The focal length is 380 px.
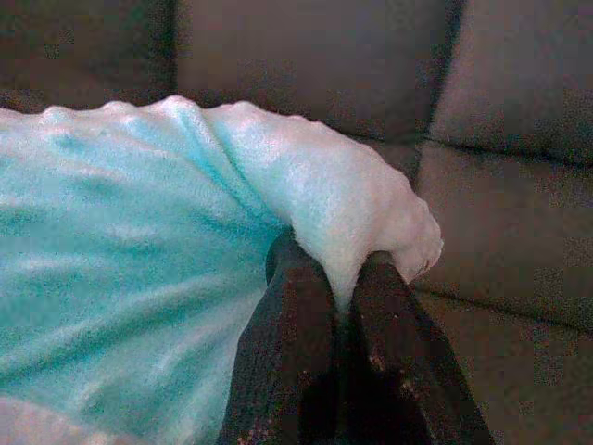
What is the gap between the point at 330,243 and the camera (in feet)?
0.245

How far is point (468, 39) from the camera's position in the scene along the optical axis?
55.3 centimetres

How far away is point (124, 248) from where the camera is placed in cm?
9.8

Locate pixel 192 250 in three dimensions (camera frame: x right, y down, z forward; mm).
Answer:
(-29, 9, 104)

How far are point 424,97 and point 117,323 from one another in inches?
24.09

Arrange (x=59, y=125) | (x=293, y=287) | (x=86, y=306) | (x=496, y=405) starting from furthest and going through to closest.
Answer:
(x=496, y=405) > (x=59, y=125) > (x=86, y=306) > (x=293, y=287)

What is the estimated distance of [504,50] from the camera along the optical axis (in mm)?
538

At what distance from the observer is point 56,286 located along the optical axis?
9.0 centimetres

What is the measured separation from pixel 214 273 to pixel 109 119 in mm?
62

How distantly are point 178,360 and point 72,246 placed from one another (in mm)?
40

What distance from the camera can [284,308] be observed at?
0.214ft

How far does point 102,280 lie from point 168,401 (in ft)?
0.113

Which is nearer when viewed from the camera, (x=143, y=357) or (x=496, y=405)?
(x=143, y=357)

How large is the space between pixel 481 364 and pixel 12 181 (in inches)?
22.19

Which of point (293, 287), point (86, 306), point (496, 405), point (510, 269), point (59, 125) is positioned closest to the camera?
point (293, 287)

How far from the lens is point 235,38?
2.056 feet

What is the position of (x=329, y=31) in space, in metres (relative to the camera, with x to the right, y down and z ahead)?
(0.050, -0.294, 0.587)

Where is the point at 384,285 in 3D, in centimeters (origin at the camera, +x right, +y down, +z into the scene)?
(1.6, 1.3, 7.1)

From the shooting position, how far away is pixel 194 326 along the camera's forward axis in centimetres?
9.5

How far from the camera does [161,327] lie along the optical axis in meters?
0.093

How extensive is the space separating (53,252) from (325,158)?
7.2 centimetres

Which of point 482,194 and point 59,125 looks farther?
point 482,194

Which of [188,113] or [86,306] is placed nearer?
[86,306]
